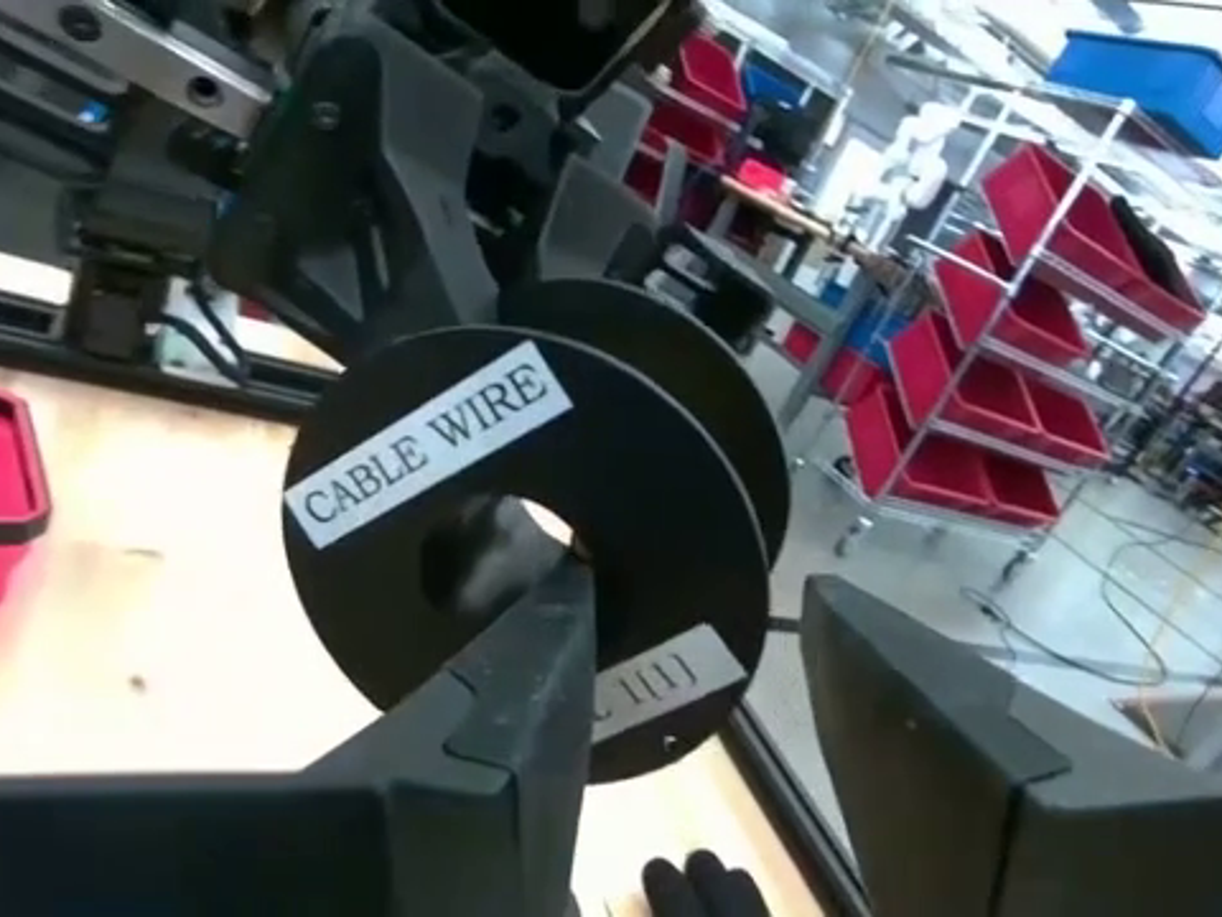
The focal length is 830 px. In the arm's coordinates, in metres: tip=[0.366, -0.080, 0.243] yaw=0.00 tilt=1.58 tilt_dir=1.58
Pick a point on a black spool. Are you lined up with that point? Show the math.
Black spool: pixel (535, 533)
Where the gripper would land if lowered vertically: (707, 603)
Error right in the picture ≈ -0.024 m
Error up in the picture ≈ 0.017 m
Picture right, in the arm's axes = (cos(yaw), sin(yaw)) = (cos(0.00), sin(0.00)) = (1.000, 0.000)
Picture up, in the arm's axes = (-sin(yaw), cos(yaw)) = (0.000, 1.000)
Move = error right × picture right + error up × picture up = -0.024 × (1.000, 0.000) + 0.017 × (0.000, 1.000) = (-0.024, 0.017) m
New position = tip + move = (0.366, -0.080) + (-0.024, 0.017) = (0.342, -0.063) m
Distance to move = √((-0.024)² + 0.017²) = 0.029 m
Lined up (within 0.02 m)? 0.029 ≥ 0.02, so no
